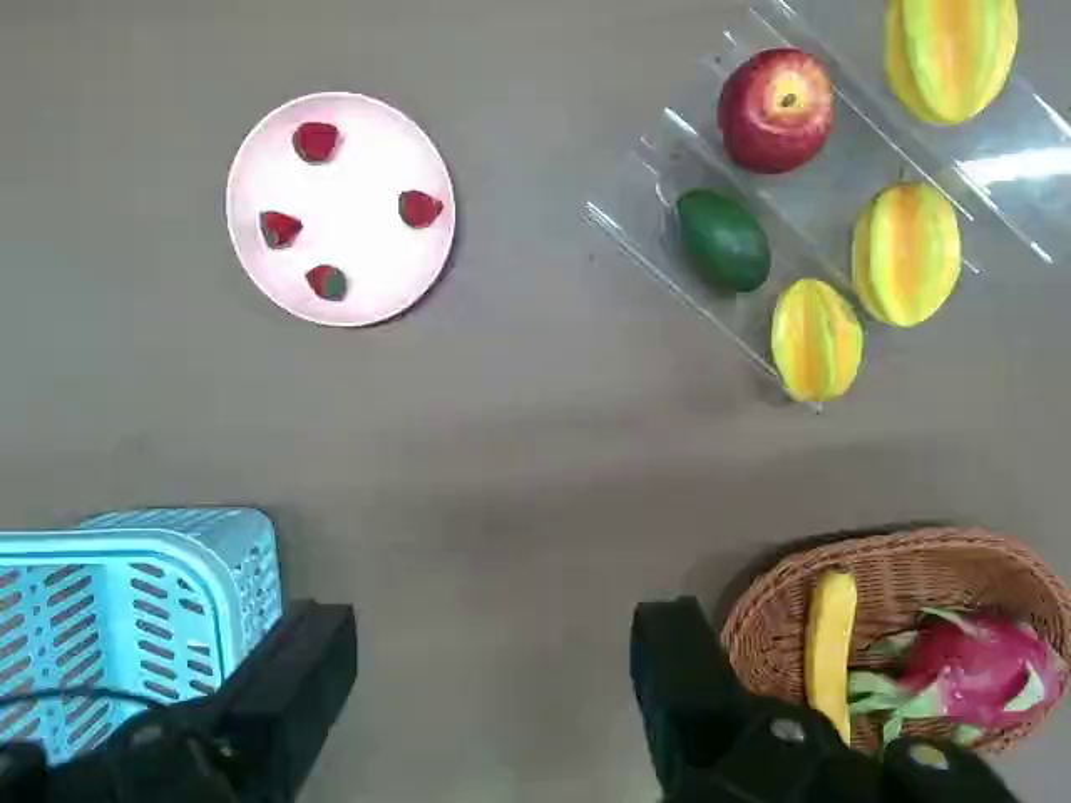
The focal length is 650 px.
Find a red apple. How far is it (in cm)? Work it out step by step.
Pixel: (775, 107)
Endpoints: (776, 49), (776, 173)
Span in the image = 173 − 49 = 124 px
Actual span ≈ 7.9 cm
Depth = focal length × actual span ÷ span in the image = 650 × 7.9 ÷ 124 = 41.4 cm
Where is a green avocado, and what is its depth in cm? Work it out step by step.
Pixel: (727, 243)
Endpoints: (699, 189), (749, 289)
Span in the image = √((749 − 699)² + (289 − 189)²) = 112 px
Actual span ≈ 9.1 cm
Depth = focal length × actual span ÷ span in the image = 650 × 9.1 ÷ 112 = 52.8 cm
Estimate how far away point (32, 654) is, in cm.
54.3
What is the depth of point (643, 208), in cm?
58.8
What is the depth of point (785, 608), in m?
0.639
